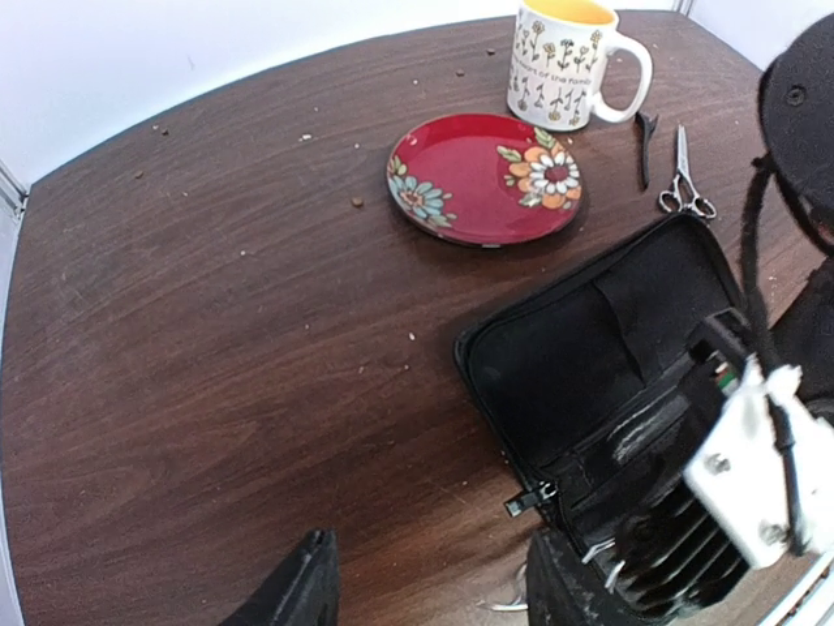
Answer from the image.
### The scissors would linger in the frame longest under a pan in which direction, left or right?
Right

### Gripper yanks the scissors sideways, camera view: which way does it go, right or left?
Left

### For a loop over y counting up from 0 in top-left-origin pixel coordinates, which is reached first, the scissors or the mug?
The mug

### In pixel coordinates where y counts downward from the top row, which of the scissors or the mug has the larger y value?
The scissors

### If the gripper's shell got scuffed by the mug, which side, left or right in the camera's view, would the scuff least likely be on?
Left

